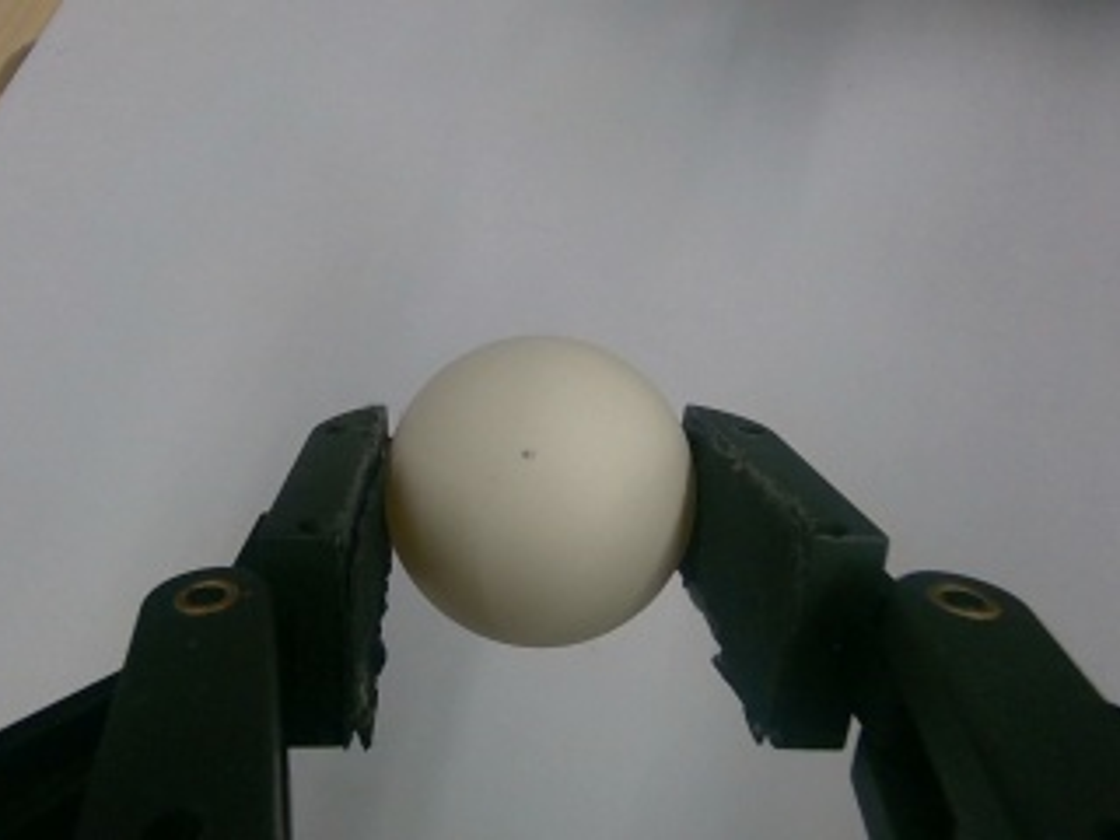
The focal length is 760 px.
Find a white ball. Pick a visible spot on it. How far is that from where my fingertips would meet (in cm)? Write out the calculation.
Where the fingertips would meet: at (538, 463), depth ≈ 11.2 cm
White ball: at (537, 484), depth ≈ 7.3 cm
Ahead = object depth - fingertip depth = 7.3 - 11.2 = -3.9 cm
Right of the fingertips ≈ -0.4 cm
Down from the fingertips ≈ 0.0 cm
Total distance = √(ahead² + right² + down²) = √((-3.9)² + (-0.4)² + 0.0²) = 3.9 cm
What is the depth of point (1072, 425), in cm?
25.3
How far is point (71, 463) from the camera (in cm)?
28.5
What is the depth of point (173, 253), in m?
0.32
